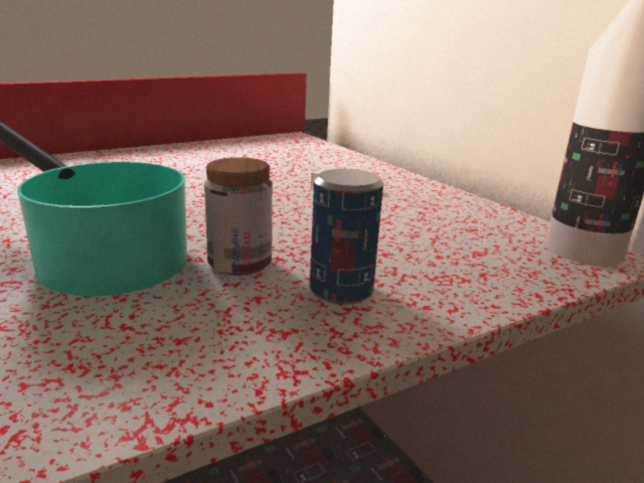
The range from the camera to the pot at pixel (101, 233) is 0.485 metres.
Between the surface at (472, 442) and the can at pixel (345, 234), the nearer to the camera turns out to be the can at pixel (345, 234).
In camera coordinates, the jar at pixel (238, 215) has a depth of 0.535 metres.
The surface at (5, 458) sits 0.318 metres from the camera.
